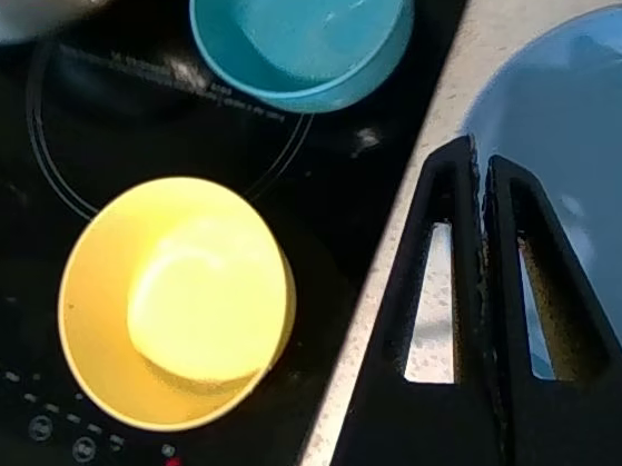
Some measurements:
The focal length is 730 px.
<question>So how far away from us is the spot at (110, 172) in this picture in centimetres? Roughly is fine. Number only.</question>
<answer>43</answer>
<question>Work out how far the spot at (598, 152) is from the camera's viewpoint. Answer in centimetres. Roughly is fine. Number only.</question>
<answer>35</answer>
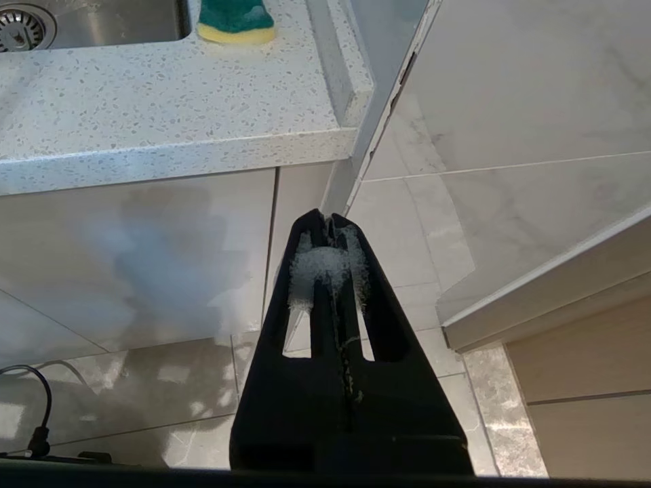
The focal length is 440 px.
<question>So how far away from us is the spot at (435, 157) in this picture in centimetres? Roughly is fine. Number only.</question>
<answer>33</answer>
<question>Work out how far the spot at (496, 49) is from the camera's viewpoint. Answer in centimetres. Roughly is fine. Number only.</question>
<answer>24</answer>
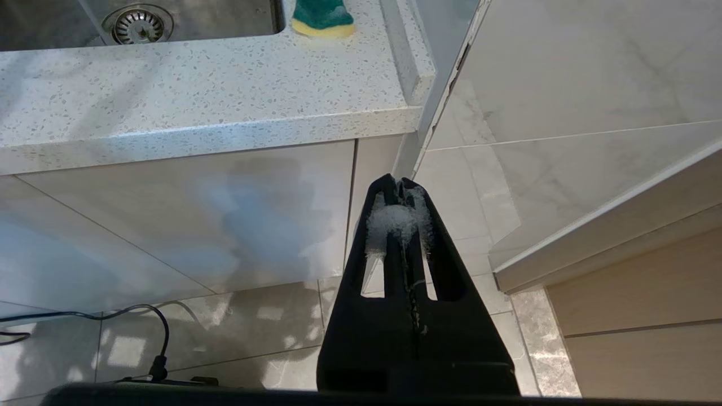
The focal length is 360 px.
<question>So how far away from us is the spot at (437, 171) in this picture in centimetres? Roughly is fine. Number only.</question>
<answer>39</answer>
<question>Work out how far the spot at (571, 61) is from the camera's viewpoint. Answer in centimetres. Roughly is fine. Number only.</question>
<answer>25</answer>
